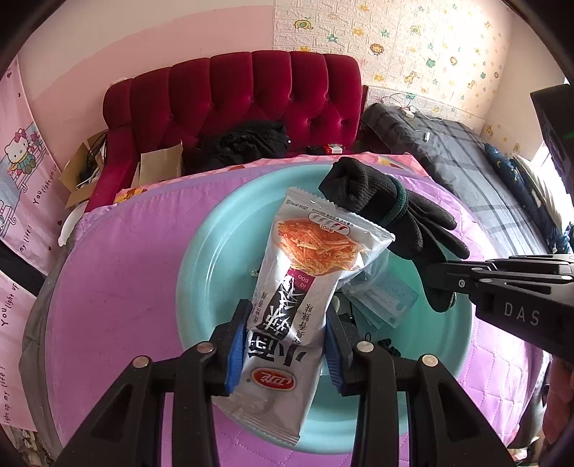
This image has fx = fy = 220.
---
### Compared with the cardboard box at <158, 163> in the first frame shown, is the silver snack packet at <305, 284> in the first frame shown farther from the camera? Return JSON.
{"answer": false}

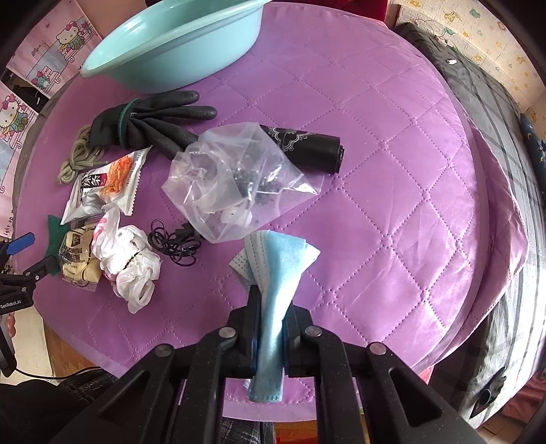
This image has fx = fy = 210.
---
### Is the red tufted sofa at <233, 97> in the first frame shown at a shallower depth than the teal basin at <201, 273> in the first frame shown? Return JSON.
{"answer": false}

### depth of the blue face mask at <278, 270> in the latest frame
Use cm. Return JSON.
{"answer_cm": 10.8}

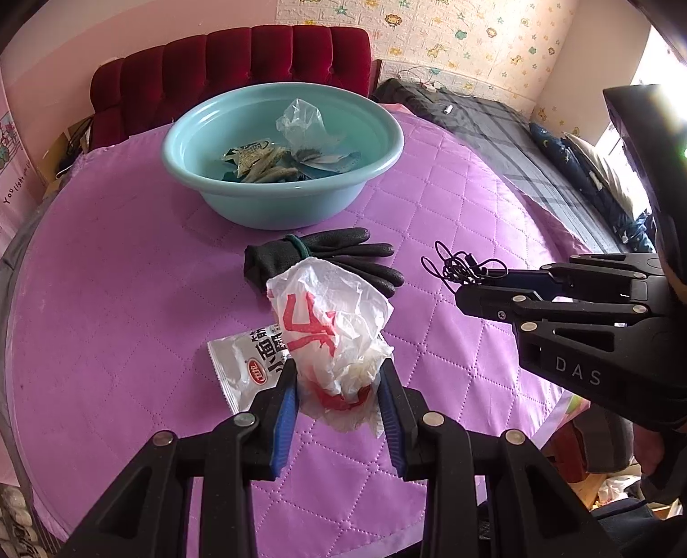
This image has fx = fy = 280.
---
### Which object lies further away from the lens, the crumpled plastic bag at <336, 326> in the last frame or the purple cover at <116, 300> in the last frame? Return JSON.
{"answer": "purple cover"}

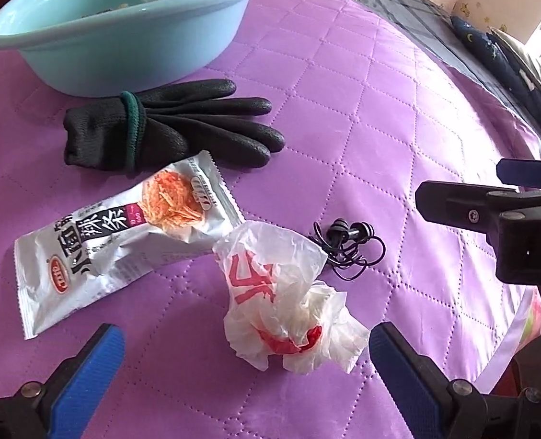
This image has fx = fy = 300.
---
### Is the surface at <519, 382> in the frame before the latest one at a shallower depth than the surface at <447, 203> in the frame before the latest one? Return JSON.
{"answer": true}

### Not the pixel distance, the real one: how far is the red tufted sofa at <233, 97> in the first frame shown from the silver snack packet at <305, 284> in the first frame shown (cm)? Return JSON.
{"answer_cm": 96.9}

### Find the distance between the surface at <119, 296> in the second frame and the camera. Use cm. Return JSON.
{"answer_cm": 13.7}

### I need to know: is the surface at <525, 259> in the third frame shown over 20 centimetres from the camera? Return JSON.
{"answer": true}

